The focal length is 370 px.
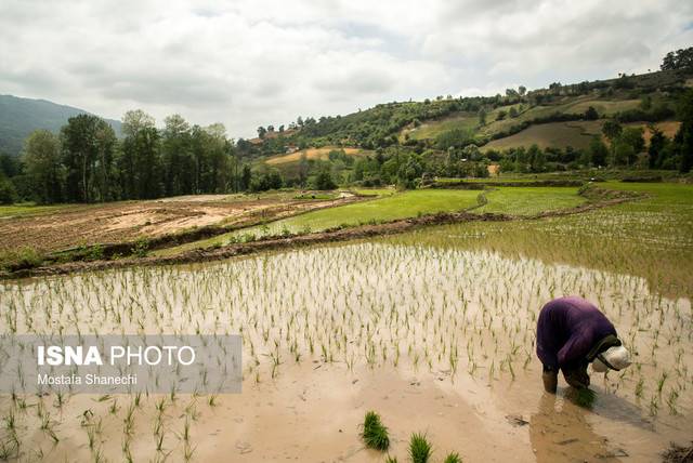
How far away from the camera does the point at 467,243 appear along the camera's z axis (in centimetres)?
1670

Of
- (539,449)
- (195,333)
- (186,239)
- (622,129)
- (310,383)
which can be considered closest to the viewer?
(539,449)

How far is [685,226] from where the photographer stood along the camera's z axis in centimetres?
1788

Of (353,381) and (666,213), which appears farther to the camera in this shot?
(666,213)

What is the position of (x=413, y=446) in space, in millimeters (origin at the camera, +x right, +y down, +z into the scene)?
(758, 2447, 4242)

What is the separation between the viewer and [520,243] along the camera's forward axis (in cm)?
1608

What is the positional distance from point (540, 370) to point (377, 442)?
328 cm

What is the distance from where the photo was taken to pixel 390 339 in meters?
7.39

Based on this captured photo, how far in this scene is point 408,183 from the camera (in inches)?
2114

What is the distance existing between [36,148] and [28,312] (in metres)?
63.8

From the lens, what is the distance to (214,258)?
591 inches

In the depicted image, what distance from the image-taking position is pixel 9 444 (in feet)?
14.9

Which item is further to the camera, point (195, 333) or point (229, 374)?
point (195, 333)

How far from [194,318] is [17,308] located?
190 inches

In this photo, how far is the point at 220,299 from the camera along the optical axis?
980 centimetres

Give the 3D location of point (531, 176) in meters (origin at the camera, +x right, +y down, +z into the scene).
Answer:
(28.27, -8.37, 57.06)

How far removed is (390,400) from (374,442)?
39.6 inches

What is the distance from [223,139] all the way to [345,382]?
253ft

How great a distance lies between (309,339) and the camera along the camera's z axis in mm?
7410

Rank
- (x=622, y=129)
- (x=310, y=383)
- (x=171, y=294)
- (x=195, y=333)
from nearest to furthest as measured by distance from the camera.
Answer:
(x=310, y=383), (x=195, y=333), (x=171, y=294), (x=622, y=129)

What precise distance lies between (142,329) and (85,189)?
205 feet

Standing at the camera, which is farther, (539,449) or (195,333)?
(195,333)

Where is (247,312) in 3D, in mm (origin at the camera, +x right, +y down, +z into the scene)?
(-2355, 1918, 8859)
